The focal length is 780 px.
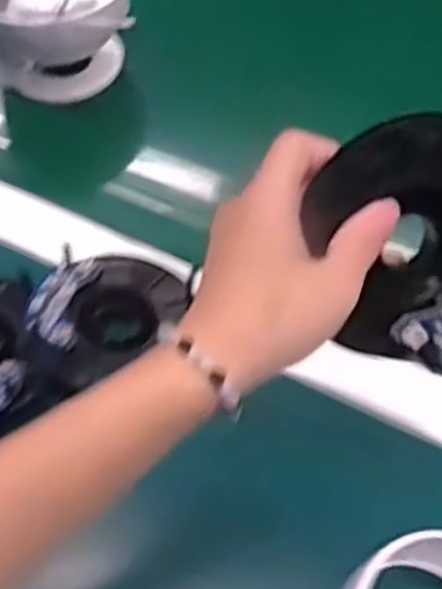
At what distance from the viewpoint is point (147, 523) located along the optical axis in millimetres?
522

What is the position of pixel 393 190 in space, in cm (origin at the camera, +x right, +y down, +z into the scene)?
(6.9, -4.1, 32.4)

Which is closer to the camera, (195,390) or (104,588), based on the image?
(195,390)

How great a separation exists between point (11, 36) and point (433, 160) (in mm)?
389

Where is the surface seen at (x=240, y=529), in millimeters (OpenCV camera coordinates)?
(14, 163, 530)

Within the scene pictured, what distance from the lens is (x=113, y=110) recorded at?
84.3 cm

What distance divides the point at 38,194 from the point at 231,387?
2.166 ft

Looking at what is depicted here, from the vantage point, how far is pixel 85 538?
514 mm

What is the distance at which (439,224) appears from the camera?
1.109ft

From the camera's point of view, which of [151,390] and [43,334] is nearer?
[151,390]

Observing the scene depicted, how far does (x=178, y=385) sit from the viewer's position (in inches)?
11.13

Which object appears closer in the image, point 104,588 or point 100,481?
point 100,481

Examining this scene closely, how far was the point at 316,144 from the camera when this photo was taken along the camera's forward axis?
1.087 feet

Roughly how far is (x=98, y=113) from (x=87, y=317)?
0.45 meters

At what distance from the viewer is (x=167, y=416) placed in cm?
28.4

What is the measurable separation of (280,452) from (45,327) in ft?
0.63

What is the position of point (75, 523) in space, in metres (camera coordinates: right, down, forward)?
(-0.056, 0.089, 0.293)

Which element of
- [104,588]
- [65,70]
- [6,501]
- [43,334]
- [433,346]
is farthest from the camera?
[65,70]

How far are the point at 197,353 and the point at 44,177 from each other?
0.64 m

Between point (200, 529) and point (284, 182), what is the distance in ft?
0.99

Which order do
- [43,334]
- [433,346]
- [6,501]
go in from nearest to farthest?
[6,501] → [433,346] → [43,334]

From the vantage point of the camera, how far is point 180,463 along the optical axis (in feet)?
1.74

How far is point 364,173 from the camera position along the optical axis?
1.039ft
